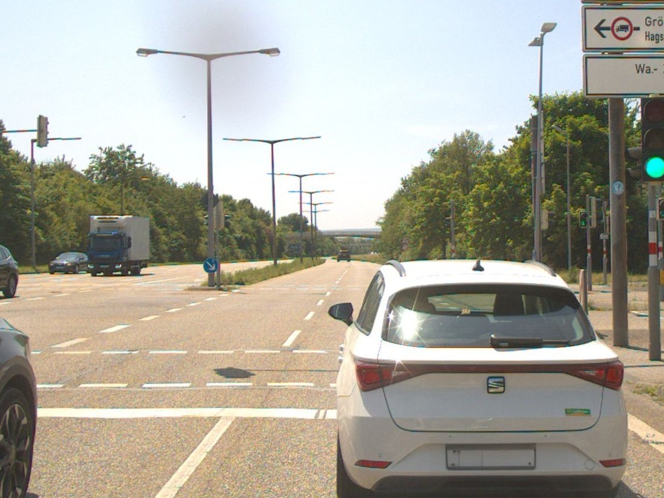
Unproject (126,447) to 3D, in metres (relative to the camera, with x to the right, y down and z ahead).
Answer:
(-1.61, 1.49, 7.84)

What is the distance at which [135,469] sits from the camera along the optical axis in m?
6.94

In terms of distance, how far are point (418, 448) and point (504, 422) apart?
455 millimetres

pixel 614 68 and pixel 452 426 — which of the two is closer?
pixel 452 426

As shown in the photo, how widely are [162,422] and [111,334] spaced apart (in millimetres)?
9811

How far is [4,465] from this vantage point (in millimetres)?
5565

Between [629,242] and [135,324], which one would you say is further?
[629,242]

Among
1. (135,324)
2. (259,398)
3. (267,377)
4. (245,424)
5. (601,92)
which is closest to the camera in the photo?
(245,424)

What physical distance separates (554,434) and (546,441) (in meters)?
0.06

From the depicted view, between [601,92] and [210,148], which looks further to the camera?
[210,148]

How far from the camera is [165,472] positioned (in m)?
6.95

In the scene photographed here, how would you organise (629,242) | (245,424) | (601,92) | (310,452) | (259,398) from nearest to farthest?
1. (310,452)
2. (245,424)
3. (259,398)
4. (601,92)
5. (629,242)

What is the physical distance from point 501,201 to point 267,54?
28049 mm

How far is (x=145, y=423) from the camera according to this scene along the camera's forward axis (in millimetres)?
8845

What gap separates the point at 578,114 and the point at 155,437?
186 ft

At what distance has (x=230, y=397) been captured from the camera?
10230mm

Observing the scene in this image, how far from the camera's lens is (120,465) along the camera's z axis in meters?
6.99

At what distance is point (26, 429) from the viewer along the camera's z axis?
5.81 meters

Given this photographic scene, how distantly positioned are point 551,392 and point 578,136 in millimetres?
56543

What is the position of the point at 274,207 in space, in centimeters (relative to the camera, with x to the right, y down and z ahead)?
(-400, -279, 6900)

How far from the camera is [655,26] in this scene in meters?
15.2

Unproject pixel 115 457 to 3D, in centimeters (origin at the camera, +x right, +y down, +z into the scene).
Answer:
(-159, 147, 734)

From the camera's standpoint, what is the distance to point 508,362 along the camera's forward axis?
4965mm
